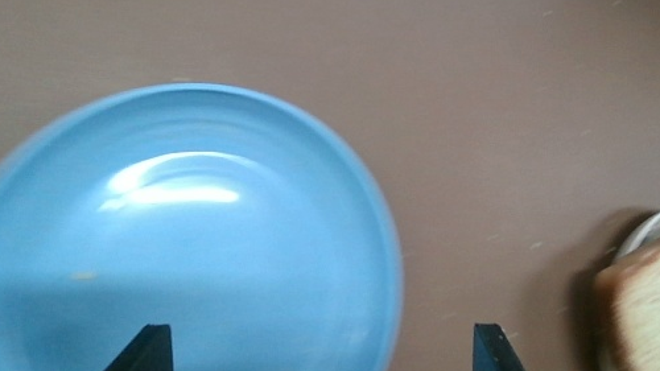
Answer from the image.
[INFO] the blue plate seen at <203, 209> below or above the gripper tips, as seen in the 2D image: Above
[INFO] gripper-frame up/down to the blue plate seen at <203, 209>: Up: 2 centimetres
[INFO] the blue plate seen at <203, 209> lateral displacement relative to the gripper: Left: 7 centimetres
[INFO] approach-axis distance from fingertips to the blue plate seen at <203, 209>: 9 centimetres
